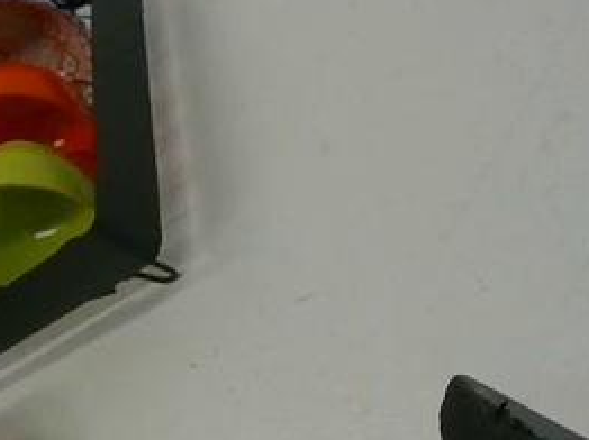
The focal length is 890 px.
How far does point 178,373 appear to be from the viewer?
49.7 cm

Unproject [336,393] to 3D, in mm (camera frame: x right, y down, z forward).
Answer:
(19, 84, 426)

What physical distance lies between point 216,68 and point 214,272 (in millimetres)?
148

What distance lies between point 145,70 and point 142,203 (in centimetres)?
11.6

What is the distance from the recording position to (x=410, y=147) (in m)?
0.459

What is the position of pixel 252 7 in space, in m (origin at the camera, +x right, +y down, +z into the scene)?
(-0.028, -0.137, 0.584)

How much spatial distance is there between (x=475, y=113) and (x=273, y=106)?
0.447 ft

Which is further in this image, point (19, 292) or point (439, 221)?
point (19, 292)

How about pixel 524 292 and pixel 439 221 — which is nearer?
pixel 524 292

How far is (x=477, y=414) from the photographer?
0.137 metres

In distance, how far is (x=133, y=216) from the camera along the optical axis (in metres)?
0.498

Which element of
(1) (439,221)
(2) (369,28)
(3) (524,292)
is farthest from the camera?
(2) (369,28)

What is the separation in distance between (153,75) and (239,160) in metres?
0.131

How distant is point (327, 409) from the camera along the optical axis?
0.425 m

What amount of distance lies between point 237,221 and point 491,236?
0.161m

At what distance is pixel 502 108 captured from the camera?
43.4cm

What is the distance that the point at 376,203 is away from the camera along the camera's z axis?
457 mm

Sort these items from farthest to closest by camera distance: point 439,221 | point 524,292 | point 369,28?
point 369,28, point 439,221, point 524,292

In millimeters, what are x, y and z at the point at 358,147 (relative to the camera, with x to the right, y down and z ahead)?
(33, -38, 480)

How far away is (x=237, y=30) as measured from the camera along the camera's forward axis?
586mm

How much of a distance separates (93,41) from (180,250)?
0.143 meters

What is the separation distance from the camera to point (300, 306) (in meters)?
0.461
